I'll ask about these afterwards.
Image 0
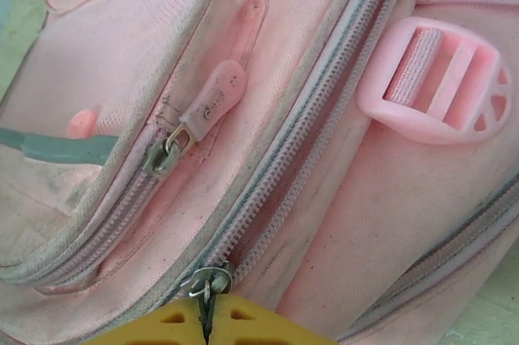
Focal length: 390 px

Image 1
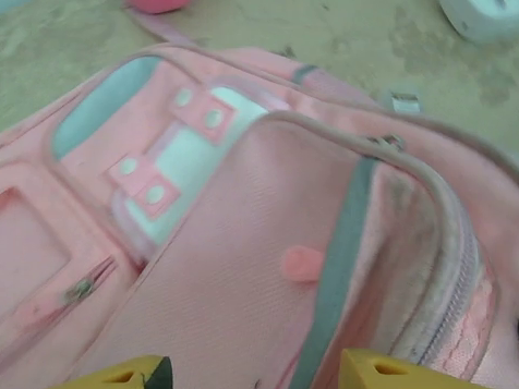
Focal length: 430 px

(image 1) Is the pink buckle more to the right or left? Left.
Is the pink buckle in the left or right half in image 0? Right.
